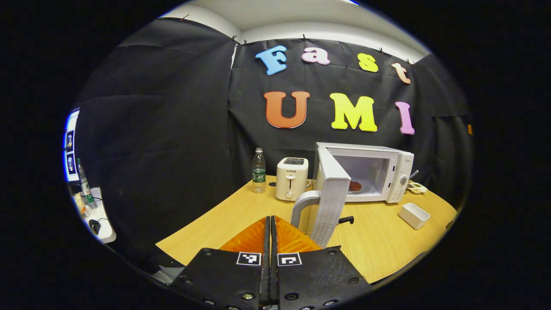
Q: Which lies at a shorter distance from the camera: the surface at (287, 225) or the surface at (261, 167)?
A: The surface at (287, 225), it seems.
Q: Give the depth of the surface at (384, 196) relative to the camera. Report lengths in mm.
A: Looks like 394 mm.
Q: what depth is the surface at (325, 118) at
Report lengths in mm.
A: That's 815 mm.
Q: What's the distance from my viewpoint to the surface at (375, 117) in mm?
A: Close to 733 mm.
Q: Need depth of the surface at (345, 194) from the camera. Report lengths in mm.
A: Estimated at 124 mm.
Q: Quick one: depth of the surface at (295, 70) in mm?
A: That's 803 mm.
